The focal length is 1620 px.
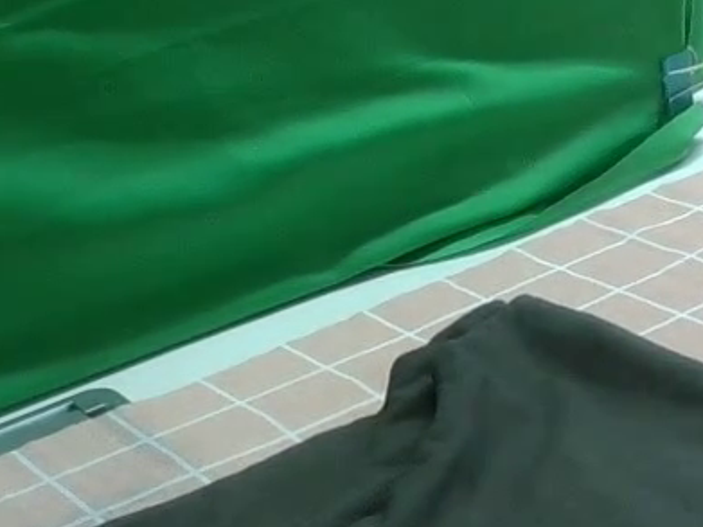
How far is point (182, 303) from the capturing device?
30.24 inches

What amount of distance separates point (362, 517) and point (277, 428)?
0.109 meters

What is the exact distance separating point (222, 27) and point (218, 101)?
0.033m

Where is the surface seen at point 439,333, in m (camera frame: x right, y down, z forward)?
(0.038, 0.031, 0.707)

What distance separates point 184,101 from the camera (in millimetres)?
748

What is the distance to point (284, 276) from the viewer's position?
79.9 cm

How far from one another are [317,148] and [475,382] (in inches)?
7.28

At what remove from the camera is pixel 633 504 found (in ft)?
1.880

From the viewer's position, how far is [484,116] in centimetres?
84.8

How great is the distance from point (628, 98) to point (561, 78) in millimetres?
55

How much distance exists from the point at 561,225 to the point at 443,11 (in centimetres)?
12.8

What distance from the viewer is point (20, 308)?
720 mm

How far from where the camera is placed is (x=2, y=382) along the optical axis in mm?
724

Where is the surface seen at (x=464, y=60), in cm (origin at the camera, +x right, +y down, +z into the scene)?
(5.7, -10.3, 84.7)

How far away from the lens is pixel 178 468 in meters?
0.665

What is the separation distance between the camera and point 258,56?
76.6 cm

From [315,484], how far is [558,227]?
28.6 centimetres

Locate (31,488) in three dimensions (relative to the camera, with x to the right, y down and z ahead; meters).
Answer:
(-0.132, 0.093, 0.660)
